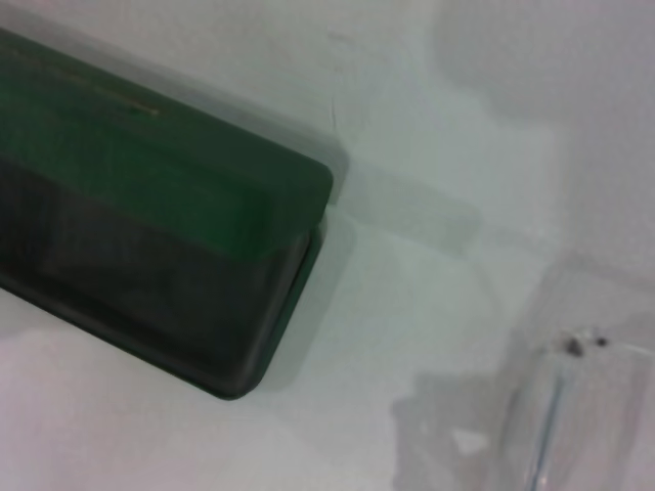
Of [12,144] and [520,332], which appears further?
[520,332]

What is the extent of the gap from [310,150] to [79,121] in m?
0.08

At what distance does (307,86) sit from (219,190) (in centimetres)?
8.4

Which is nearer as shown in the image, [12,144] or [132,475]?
[12,144]

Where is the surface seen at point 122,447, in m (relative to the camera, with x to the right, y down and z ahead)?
(-0.070, 0.066, 0.205)

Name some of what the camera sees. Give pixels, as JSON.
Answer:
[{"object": "case", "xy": [155, 235]}, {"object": "glasses", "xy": [558, 410]}]

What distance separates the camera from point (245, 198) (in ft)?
0.44

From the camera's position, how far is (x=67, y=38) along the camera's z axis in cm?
21.9

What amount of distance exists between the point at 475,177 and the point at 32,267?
148mm

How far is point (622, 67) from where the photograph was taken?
19.2cm

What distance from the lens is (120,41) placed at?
21.6cm

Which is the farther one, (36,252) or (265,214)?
(36,252)

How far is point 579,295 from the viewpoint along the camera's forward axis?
188 millimetres

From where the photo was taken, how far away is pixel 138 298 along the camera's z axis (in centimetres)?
20.2

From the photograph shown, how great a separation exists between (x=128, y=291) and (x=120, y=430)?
0.05 metres

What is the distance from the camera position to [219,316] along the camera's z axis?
19.7 centimetres

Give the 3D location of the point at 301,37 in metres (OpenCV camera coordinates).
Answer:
(-0.011, -0.070, 0.207)

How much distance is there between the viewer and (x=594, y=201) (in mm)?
190
